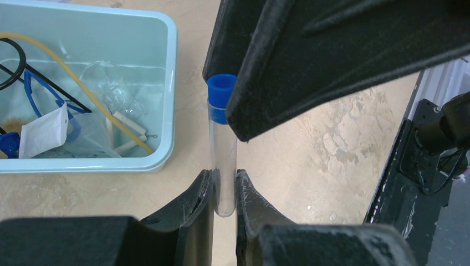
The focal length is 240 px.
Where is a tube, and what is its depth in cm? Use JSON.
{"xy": [220, 82], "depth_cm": 9.0}
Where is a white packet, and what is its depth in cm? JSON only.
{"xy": [43, 137], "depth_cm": 31.8}
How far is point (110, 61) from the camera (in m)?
0.384
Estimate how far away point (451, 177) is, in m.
0.453
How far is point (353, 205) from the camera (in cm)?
42.5
